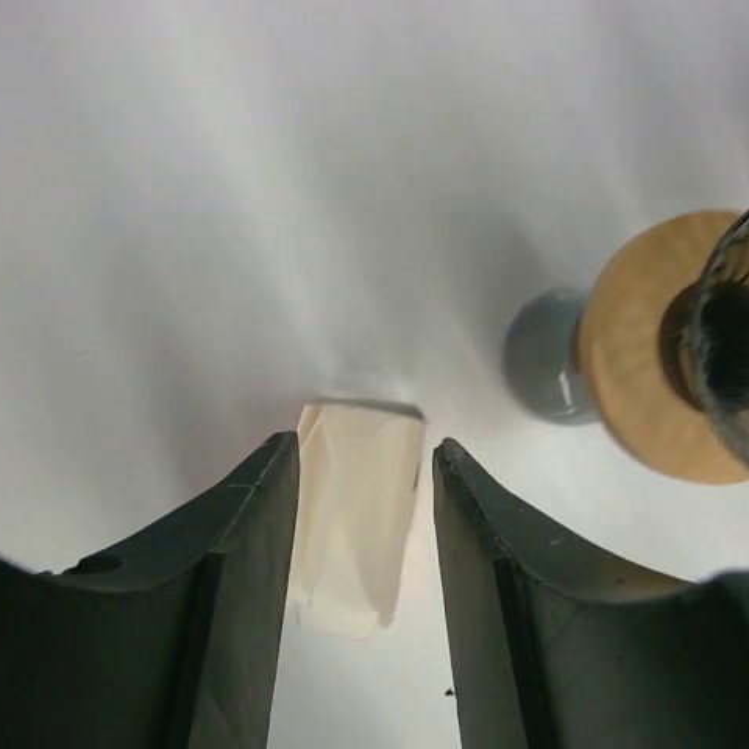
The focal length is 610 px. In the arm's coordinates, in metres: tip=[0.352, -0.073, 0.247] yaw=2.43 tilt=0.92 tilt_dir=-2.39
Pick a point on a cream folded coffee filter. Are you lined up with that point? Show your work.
Cream folded coffee filter: pixel (358, 515)
Going straight down, the gripper lands at: (332, 431)
Gap right in the image ~ 0.012 m
Gap up in the image ~ -0.038 m
Image right, in the arm's axes = (cos(yaw), sin(yaw)) = (cos(2.43), sin(2.43)) = (-0.757, 0.653)
Image up, in the arm's axes = (-sin(yaw), cos(yaw)) = (-0.653, -0.757)
Move = gap right * image right + gap up * image up = 0.012 * (-0.757, 0.653) + (-0.038) * (-0.653, -0.757) = (0.016, 0.037) m
Goal = tip + move = (0.352, -0.073) + (0.016, 0.037) = (0.368, -0.036) m
Distance to move = sqrt(0.016**2 + 0.037**2) = 0.040 m
Lined up (within 0.02 m)? 0.040 >= 0.02, so no
